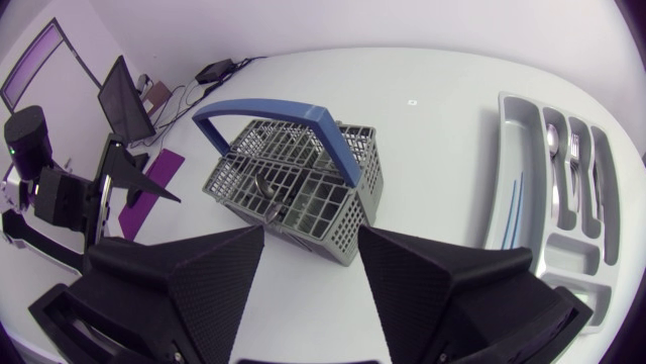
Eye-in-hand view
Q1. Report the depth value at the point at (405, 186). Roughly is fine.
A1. 33 cm

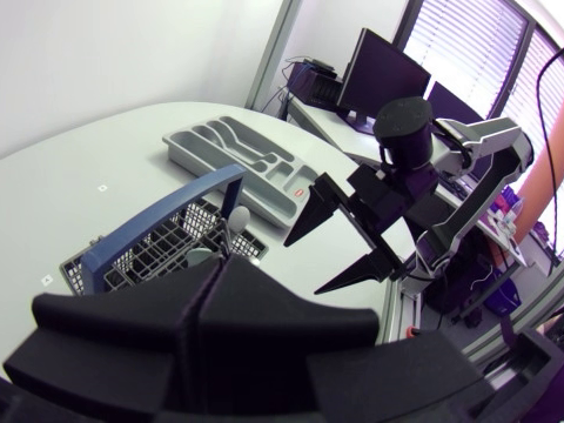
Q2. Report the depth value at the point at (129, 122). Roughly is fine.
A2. 65 cm

